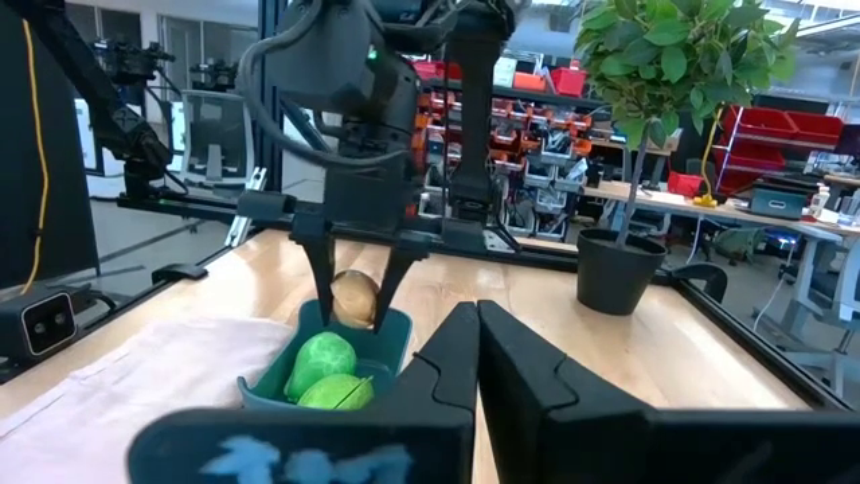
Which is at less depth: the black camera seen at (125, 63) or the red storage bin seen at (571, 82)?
The red storage bin.
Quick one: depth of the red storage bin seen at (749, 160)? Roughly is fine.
350 centimeters.
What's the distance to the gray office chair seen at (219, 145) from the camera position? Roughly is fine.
295 centimeters.
